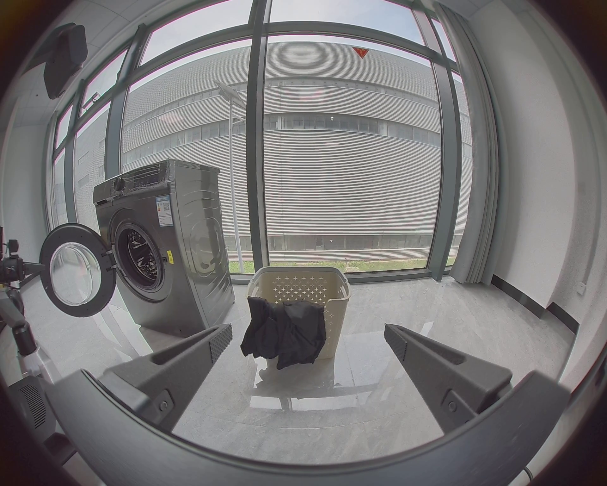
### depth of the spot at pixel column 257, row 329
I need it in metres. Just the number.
0.51

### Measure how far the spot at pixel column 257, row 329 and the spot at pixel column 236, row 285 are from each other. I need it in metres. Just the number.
0.80

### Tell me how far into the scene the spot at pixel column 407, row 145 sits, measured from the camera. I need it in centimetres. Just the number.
99

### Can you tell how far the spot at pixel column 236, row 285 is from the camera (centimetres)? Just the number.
122

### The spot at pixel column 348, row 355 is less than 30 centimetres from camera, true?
no

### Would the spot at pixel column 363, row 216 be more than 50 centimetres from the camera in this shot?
yes

